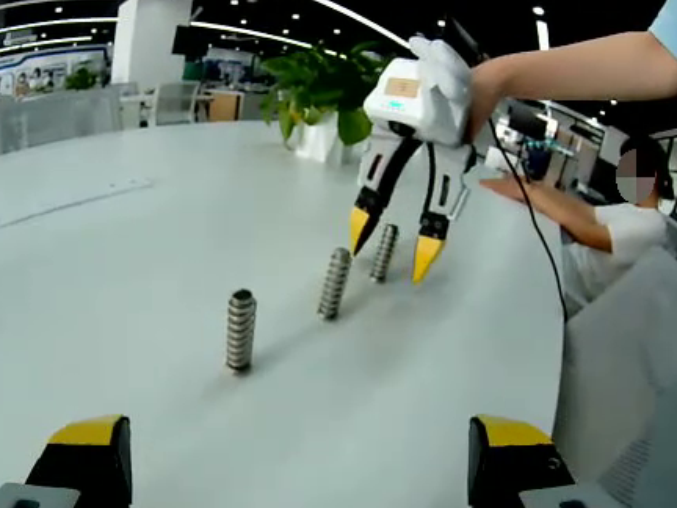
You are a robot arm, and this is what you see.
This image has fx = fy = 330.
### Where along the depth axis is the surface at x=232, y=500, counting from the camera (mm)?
Around 119 mm.

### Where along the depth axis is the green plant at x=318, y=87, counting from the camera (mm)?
Around 622 mm.

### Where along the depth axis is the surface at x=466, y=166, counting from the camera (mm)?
Around 261 mm.

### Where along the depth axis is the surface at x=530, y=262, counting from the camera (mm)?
Around 497 mm.

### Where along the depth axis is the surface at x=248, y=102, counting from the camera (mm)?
Around 4323 mm.

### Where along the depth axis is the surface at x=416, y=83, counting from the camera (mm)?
Around 208 mm.

